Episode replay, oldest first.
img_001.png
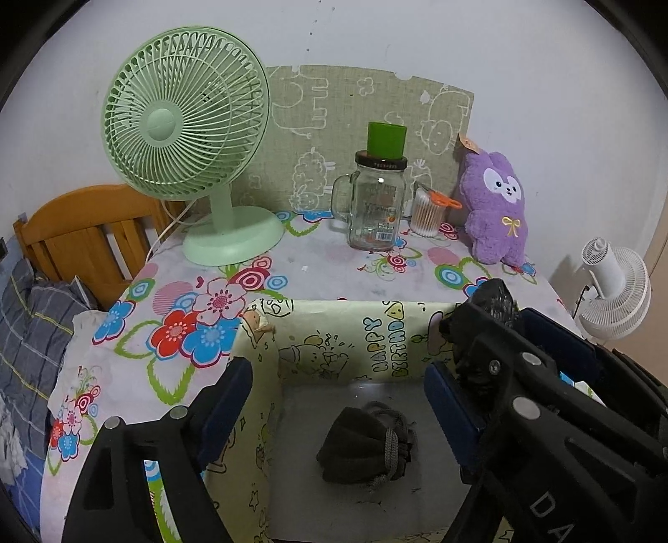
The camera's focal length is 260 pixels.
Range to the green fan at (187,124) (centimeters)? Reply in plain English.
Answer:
The depth at the green fan at (187,124) is 17.8 cm.
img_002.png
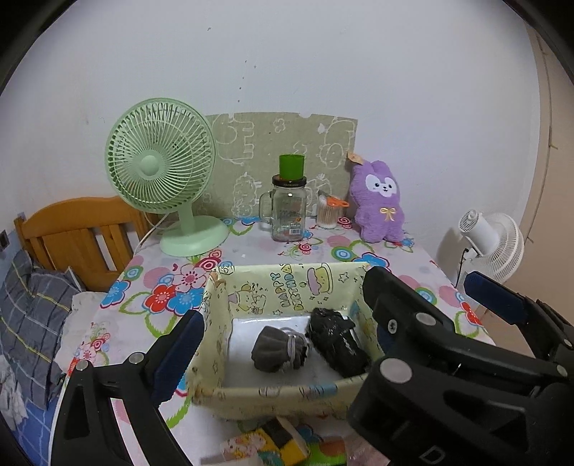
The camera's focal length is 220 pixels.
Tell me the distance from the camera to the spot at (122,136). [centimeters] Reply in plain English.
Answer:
The distance from the camera to the spot at (122,136) is 24.9 cm.
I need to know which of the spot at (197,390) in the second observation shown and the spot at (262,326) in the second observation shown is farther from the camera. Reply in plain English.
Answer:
Of the two, the spot at (197,390) in the second observation shown and the spot at (262,326) in the second observation shown, the farther is the spot at (262,326) in the second observation shown.
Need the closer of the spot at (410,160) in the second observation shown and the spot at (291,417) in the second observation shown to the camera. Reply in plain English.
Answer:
Checking the spot at (410,160) in the second observation shown against the spot at (291,417) in the second observation shown, the one with less depth is the spot at (291,417) in the second observation shown.
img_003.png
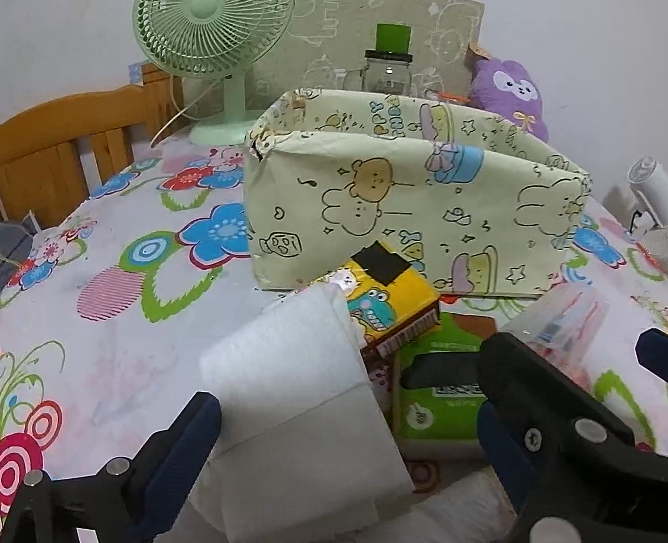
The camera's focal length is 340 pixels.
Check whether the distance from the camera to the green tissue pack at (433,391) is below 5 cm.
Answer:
no
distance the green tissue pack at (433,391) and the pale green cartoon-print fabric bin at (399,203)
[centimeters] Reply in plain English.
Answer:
The estimated distance from the pale green cartoon-print fabric bin at (399,203) to the green tissue pack at (433,391) is 9.1 cm.
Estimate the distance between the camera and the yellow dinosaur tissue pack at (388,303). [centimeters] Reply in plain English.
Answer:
The yellow dinosaur tissue pack at (388,303) appears at a camera distance of 14.4 cm.
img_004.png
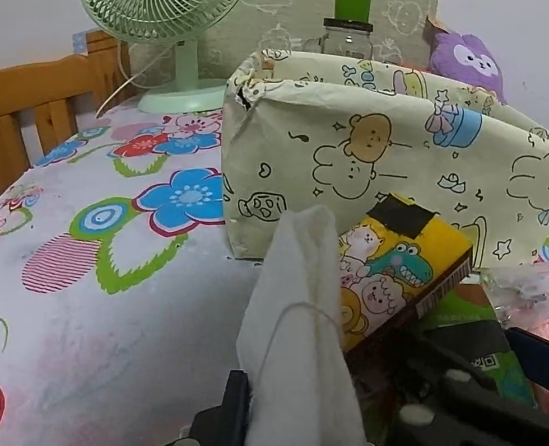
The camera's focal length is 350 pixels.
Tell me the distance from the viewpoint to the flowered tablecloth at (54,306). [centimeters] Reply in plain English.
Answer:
As far as I can tell, the flowered tablecloth at (54,306) is 15.6 cm from the camera.
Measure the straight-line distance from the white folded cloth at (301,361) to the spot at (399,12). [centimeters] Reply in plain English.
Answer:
A straight line from the white folded cloth at (301,361) to the spot at (399,12) would be 65.8 cm long.
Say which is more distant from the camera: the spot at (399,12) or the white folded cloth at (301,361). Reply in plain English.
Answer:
As for the spot at (399,12) and the white folded cloth at (301,361), the farther away is the spot at (399,12).
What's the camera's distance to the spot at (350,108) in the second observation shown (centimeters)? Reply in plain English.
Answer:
From the lens, the spot at (350,108) in the second observation shown is about 46.4 cm away.
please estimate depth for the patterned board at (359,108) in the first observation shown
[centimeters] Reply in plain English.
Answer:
Looking through the camera, the patterned board at (359,108) in the first observation shown is about 35.6 cm away.
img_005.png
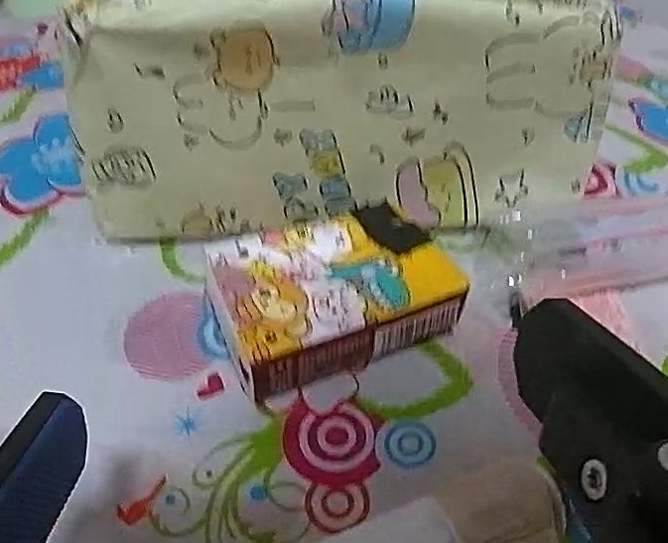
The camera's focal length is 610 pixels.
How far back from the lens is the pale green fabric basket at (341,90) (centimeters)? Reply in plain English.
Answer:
The distance between the camera and the pale green fabric basket at (341,90) comes out to 19.3 cm.
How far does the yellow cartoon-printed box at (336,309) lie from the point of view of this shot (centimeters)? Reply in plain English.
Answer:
From where the picture was taken, the yellow cartoon-printed box at (336,309) is about 17.6 cm away.
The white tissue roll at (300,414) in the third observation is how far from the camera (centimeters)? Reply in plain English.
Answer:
The white tissue roll at (300,414) in the third observation lies at roughly 10.0 cm from the camera.
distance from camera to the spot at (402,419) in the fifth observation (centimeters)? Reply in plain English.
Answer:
The depth at the spot at (402,419) in the fifth observation is 17.7 cm.
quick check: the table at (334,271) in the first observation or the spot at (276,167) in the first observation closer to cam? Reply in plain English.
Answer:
Of the two, the table at (334,271) in the first observation and the spot at (276,167) in the first observation, the one nearest the camera is the table at (334,271) in the first observation.
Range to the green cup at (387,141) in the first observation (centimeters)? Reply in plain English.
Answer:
The distance between the camera and the green cup at (387,141) in the first observation comes out to 28.3 cm.
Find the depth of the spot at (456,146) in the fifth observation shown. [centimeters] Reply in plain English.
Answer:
The spot at (456,146) in the fifth observation shown is at a depth of 21.1 cm.
